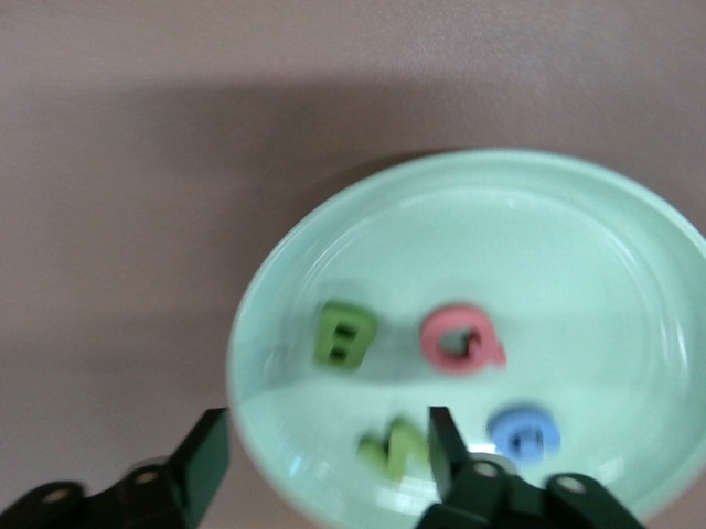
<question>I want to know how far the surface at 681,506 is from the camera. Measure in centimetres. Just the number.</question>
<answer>21.5</answer>
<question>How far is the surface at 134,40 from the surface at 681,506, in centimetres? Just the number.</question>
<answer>32.6</answer>
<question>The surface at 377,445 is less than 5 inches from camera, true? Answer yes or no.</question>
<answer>No</answer>
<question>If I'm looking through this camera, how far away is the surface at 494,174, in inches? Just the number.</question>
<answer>6.0</answer>
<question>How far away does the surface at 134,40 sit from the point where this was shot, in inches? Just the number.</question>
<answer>6.1</answer>
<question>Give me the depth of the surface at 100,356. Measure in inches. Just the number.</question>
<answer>8.4</answer>
